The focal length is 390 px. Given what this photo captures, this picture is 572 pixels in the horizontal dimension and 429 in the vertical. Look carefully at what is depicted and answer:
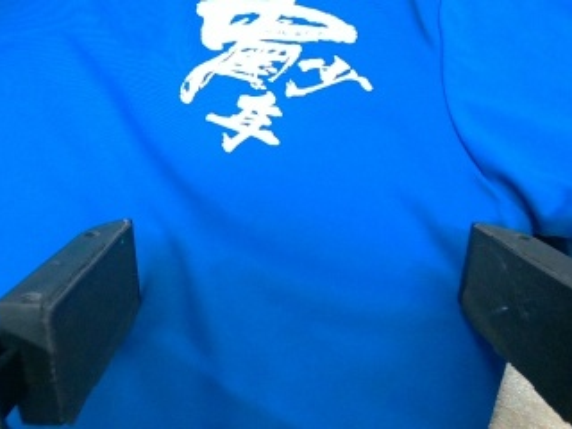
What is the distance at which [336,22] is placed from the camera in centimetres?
15.3

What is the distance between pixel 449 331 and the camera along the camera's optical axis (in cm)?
9.3

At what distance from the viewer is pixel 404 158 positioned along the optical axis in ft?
0.408

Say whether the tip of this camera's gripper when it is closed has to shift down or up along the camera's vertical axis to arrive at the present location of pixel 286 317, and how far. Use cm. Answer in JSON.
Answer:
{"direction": "down", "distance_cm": 2.0}

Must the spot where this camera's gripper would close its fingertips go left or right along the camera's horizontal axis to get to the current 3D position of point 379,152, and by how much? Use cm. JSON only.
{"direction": "right", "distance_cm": 2.7}

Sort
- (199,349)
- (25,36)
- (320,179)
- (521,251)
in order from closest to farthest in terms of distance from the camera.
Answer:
(521,251)
(199,349)
(320,179)
(25,36)

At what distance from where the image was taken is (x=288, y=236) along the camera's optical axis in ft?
0.360

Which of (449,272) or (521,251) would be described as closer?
(521,251)

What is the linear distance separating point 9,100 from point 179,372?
111mm

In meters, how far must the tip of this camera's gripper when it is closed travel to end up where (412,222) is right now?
0.034

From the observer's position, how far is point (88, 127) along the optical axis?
0.125 metres

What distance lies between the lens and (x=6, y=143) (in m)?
0.120

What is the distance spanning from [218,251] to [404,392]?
0.058 m

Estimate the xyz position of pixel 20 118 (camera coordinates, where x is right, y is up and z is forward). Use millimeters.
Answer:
(-90, 32, 125)

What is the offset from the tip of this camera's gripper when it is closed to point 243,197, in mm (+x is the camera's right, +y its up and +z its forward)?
(-15, 11, 2)

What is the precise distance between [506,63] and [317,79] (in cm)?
7.1

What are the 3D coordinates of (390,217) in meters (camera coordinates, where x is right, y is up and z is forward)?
(0.030, -0.001, 0.114)

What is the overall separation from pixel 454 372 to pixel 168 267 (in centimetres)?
7.5

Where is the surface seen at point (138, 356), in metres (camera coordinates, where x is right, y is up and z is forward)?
(-0.032, -0.031, 0.083)

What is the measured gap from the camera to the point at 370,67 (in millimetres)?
143

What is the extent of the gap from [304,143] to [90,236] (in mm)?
72

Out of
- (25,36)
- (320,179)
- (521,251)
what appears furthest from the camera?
(25,36)

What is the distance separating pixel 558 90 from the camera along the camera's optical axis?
5.54 inches

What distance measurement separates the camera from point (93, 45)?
0.144 meters

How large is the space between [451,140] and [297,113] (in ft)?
0.166

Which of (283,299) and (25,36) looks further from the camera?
(25,36)

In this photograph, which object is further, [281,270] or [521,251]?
[281,270]
